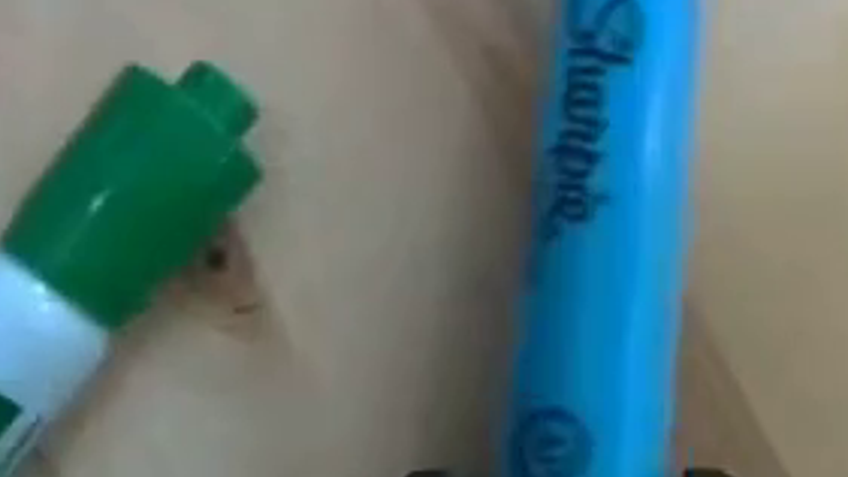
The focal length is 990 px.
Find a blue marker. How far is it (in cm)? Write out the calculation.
Location: (583, 336)
Edge pixels: (531, 257), (684, 275)
Apparent size = √((684 − 531)² + (275 − 257)²) = 154 px
True size ≈ 1.6 cm
Distance = focal length × true size / apparent size = 990 × 1.6 / 154 = 10.3 cm
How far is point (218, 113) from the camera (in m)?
0.101
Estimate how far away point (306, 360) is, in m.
0.110
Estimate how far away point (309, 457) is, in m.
0.108
